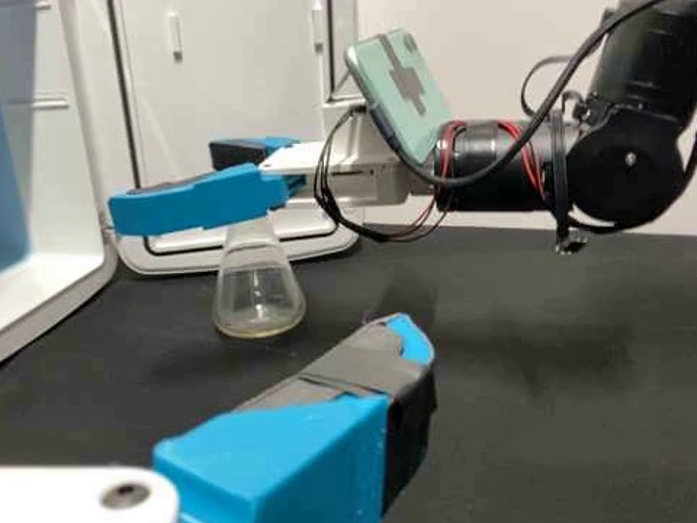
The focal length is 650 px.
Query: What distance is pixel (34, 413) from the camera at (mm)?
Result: 409mm
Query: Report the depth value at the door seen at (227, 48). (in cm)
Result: 54.0cm
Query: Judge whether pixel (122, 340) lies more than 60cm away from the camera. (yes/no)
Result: no
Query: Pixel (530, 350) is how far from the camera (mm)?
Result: 479mm
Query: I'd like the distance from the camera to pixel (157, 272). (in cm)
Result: 58.9cm
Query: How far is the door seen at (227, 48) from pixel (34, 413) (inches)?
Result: 12.6in
